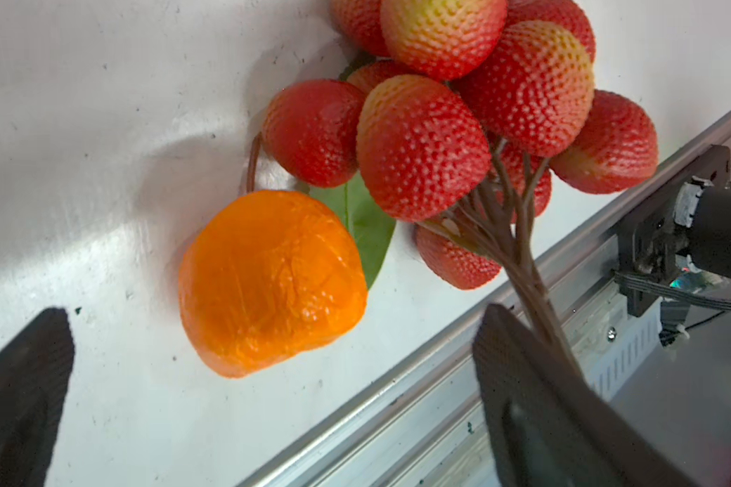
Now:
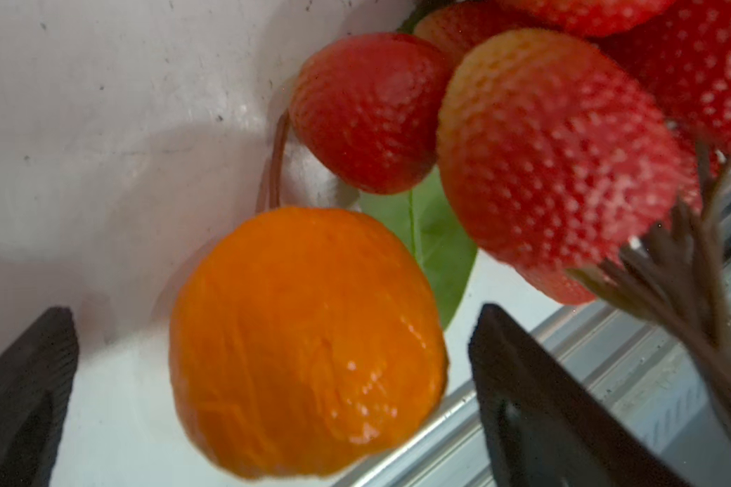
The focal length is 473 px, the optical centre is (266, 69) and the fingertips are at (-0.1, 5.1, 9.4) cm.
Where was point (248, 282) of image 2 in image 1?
[237, 230]
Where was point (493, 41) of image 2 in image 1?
[387, 81]
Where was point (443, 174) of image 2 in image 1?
[361, 167]
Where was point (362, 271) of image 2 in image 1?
[311, 223]
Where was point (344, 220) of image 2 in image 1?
[299, 196]
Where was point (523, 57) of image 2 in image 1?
[401, 89]
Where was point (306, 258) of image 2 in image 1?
[276, 215]
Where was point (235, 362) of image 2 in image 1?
[230, 279]
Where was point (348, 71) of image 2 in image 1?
[301, 101]
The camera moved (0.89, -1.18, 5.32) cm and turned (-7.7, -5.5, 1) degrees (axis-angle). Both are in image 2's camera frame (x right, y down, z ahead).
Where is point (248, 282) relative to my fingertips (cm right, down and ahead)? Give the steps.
Same point in image 1: (237, 230)
Lens distortion: small
Corrected for the turn = (237, 230) rotated by (7.7, 5.5, -1) degrees = (285, 162)
Parallax in y = 162 - 282 = -120 px
Pixels from centre = 162 - 69 = 93 px
Depth = (focal length · move down - pixels from centre · move ahead) / parallax = (473 · (-1.18) - 93 · 5.32) / (-120) = (-558.14 - 494.76) / (-120) = -1052.9 / (-120) = 8.8 cm
Right of the camera ≈ -0.3 cm
Down from the camera ≈ 3.7 cm
From the fingertips = (right, down, depth) - fingertips = (-0.3, 3.7, 8.8) - (-0.1, 5.1, 9.4) = (-0.2, -1.4, -0.6) cm
Between the fingers? maybe
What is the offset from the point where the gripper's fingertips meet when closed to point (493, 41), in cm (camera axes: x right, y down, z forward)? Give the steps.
Same point in image 1: (387, 81)
Lens distortion: small
Corrected for the turn = (387, 81) rotated by (7.7, 5.5, -1) degrees = (437, 14)
Parallax in x = 437 - 493 = -56 px
Pixels from centre = 437 - 266 = 171 px
Depth = (focal length · move right - pixels from centre · move ahead) / parallax = (473 · 0.89 - 171 · 5.32) / (-56) = (420.97 - 909.72) / (-56) = -488.75 / (-56) = 8.7 cm
Right of the camera = (x - centre x) · depth / focal length = (493 - 266) · 8.7 / 473 = 4.2 cm
Down from the camera = (y - centre y) · depth / focal length = (41 - 69) · 8.7 / 473 = -0.5 cm
From the fingertips = (right, down, depth) - fingertips = (4.2, -0.5, 8.7) - (-0.1, 5.1, 9.4) = (4.3, -5.6, -0.7) cm
Between the fingers? no
